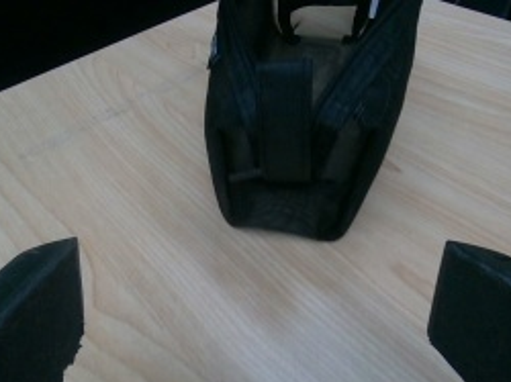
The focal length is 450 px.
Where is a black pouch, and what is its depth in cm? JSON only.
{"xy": [303, 94], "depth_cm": 14.6}
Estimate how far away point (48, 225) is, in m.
0.220
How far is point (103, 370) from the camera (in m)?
0.168
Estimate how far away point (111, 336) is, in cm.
17.7
